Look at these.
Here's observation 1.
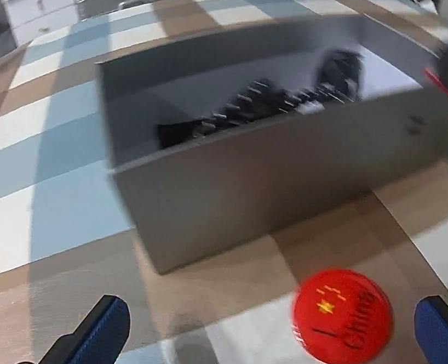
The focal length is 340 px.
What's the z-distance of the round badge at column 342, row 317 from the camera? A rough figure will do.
Approx. 12 centimetres.
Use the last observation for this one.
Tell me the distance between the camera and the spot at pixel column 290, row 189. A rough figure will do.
Approx. 14 centimetres.
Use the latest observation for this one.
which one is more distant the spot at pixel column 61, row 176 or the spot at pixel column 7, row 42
The spot at pixel column 7, row 42.
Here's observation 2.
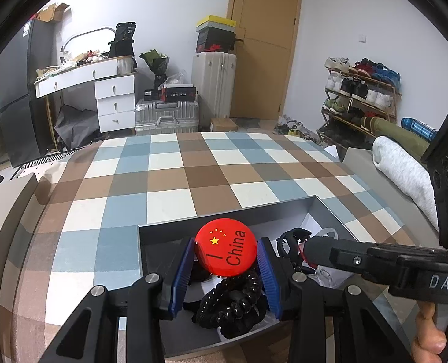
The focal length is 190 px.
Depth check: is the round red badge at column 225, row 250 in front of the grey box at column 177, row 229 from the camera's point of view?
Yes.
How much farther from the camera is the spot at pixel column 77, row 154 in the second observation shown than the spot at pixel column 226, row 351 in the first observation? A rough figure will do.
21 centimetres.
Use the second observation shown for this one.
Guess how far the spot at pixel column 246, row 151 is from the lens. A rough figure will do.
Approx. 42 centimetres.
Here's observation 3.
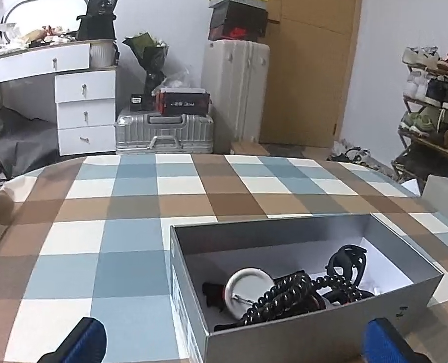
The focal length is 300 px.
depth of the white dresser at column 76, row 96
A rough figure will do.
Approx. 147 centimetres.
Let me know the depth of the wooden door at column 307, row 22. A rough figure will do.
Approx. 207 centimetres.
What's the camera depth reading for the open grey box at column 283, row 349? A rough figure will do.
Approx. 14 centimetres.
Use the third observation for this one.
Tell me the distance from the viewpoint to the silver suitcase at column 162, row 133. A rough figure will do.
Approx. 144 centimetres.
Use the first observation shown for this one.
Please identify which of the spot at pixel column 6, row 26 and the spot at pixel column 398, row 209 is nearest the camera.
The spot at pixel column 398, row 209.
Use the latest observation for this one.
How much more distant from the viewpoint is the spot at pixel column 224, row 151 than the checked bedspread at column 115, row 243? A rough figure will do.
Approx. 148 centimetres.
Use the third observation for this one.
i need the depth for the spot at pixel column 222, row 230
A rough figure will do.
Approx. 22 centimetres.
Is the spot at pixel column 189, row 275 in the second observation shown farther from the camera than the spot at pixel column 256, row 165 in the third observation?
No.
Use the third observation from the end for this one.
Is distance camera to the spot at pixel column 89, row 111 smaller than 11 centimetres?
No.
